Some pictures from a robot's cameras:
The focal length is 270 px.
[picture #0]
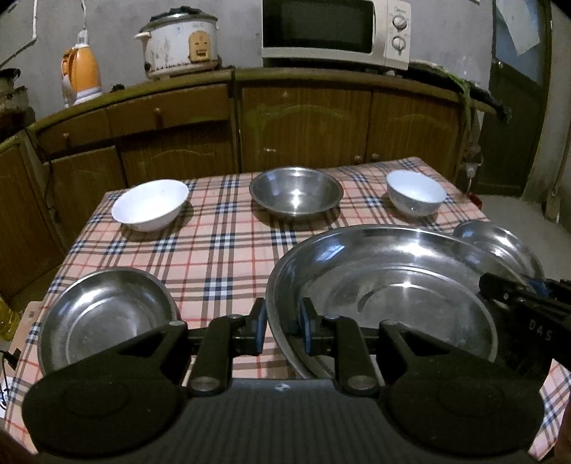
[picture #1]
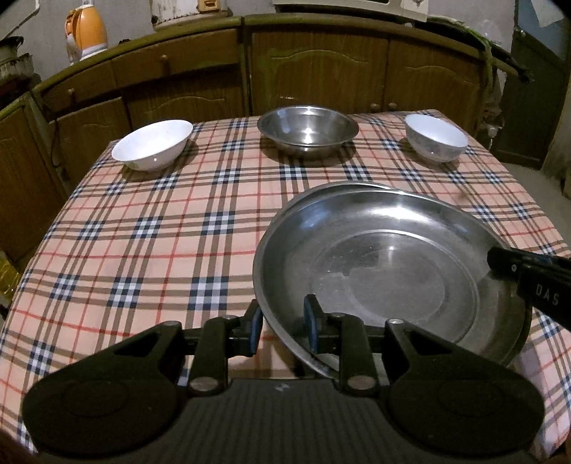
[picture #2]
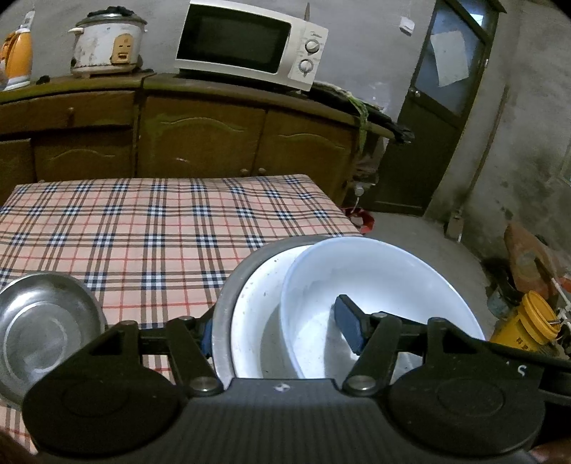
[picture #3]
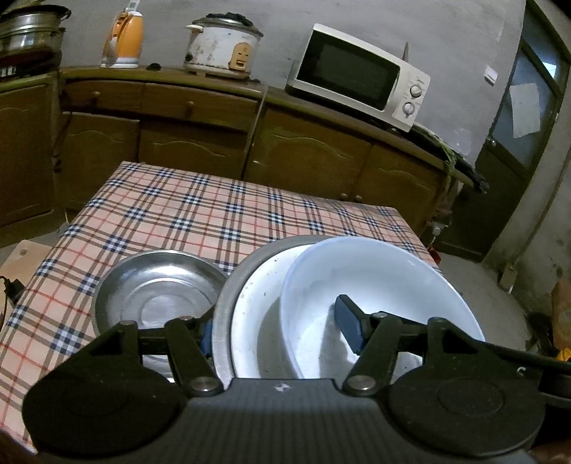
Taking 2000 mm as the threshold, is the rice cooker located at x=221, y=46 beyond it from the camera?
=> no
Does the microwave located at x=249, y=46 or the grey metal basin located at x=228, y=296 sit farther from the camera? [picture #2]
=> The microwave sits farther back.
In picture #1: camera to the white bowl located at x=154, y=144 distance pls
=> 438 mm from the camera.
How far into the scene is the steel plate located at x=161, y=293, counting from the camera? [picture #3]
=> The steel plate located at x=161, y=293 sits about 362 mm away.
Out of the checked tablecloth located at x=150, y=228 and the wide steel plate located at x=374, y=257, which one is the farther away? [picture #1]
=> That would be the checked tablecloth.
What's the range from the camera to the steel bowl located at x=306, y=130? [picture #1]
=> 458 mm or so.
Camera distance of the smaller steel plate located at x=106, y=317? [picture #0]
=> Around 297 mm.
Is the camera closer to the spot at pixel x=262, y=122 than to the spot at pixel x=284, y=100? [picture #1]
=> yes
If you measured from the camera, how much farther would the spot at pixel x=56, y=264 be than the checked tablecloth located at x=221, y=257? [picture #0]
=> The spot at pixel x=56, y=264 sits 424 mm further back.
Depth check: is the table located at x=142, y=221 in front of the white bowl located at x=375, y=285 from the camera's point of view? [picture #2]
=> no
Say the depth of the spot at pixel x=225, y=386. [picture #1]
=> Estimated at 61 mm.
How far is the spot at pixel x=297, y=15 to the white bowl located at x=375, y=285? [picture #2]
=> Looks like 1344 mm.
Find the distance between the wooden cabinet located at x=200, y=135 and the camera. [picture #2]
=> I'd say 730 mm.
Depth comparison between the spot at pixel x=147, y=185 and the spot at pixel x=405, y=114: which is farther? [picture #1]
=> The spot at pixel x=405, y=114 is deeper.
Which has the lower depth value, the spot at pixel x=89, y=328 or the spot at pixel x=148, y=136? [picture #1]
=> The spot at pixel x=89, y=328 is closest.
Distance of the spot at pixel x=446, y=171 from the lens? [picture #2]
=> The spot at pixel x=446, y=171 sits about 2019 mm away.
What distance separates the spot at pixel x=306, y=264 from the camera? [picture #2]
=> About 135 mm.
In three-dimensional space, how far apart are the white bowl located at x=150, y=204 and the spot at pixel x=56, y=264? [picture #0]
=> The distance is about 807 mm.
